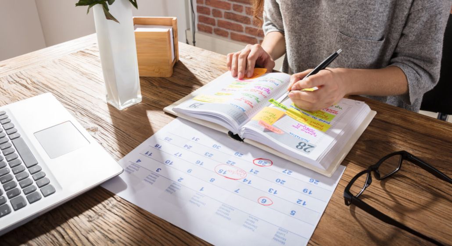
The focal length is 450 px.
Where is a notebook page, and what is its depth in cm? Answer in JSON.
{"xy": [301, 128], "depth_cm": 65.3}
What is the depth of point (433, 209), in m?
0.552
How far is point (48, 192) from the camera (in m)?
0.545
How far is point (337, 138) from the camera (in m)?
0.636
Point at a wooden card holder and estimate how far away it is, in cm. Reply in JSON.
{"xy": [156, 47], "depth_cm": 81.1}
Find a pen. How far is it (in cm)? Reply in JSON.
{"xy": [318, 68], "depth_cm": 73.0}
